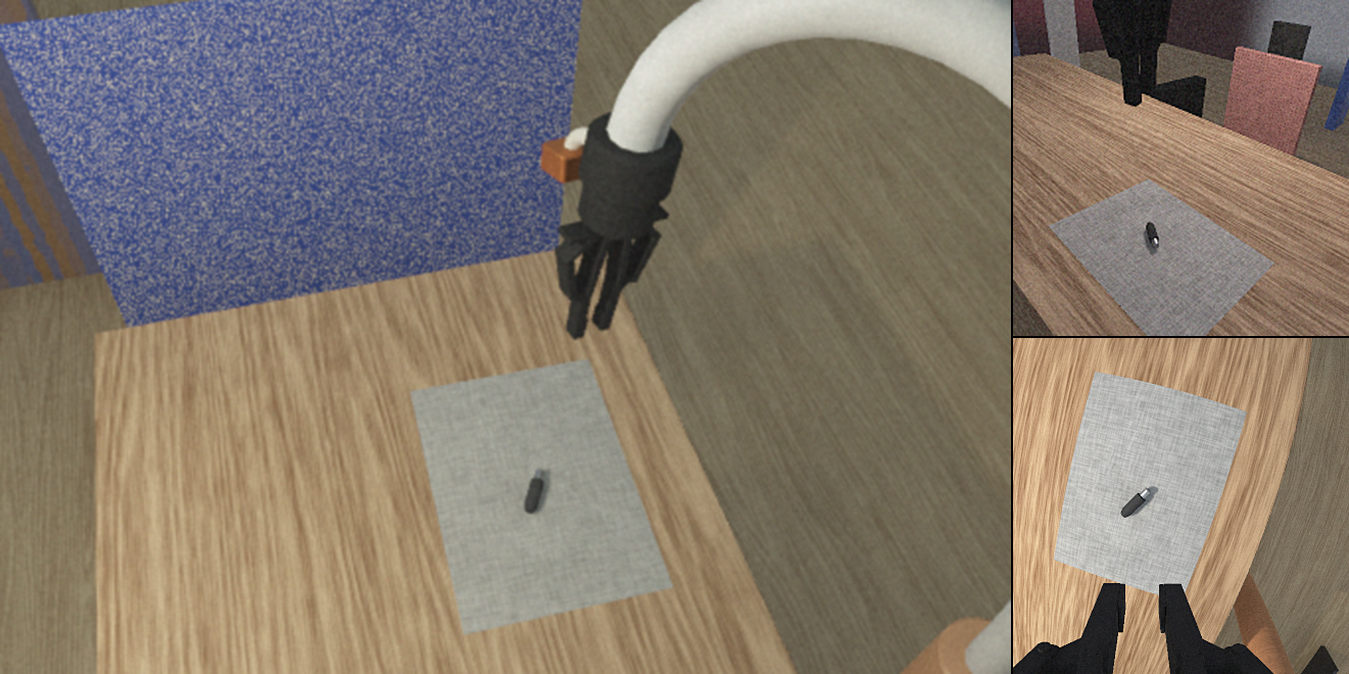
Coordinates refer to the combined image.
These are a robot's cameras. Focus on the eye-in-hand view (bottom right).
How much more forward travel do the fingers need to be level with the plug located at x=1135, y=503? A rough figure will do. 235 mm
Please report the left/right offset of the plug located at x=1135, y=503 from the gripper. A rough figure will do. left 11 mm
